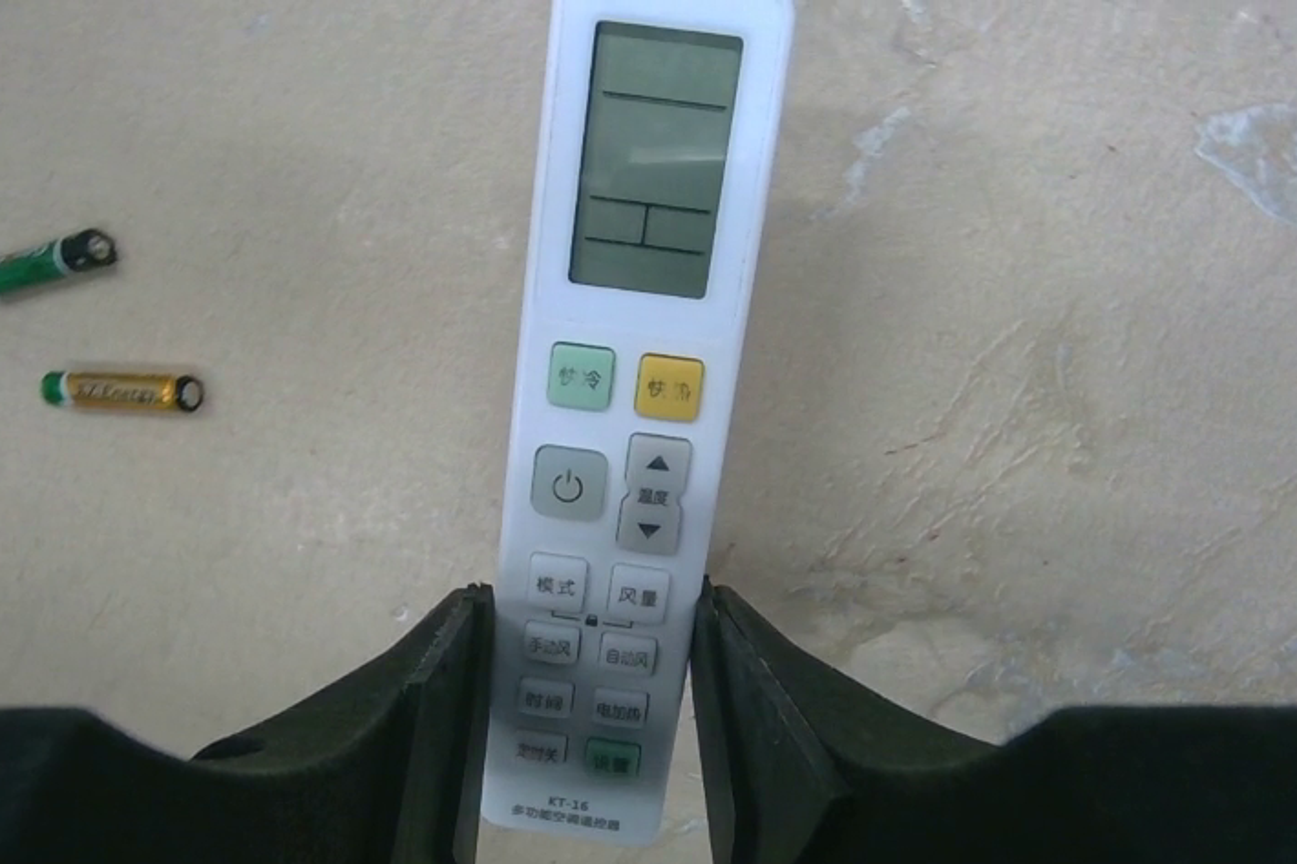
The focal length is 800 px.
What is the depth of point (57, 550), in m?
0.231
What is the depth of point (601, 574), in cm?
13.1
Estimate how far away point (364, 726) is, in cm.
7.5
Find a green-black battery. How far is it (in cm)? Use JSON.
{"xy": [75, 254], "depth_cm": 20.3}
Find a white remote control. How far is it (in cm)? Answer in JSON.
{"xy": [667, 68], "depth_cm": 11.2}
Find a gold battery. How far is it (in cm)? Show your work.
Location: (108, 391)
Endpoints: (42, 390), (203, 394)
Span in pixels = √((203 − 42)² + (394 − 390)²) = 161 px
Actual span ≈ 4.4 cm
Depth = focal length × actual span / span in pixels = 800 × 4.4 / 161 = 21.9 cm
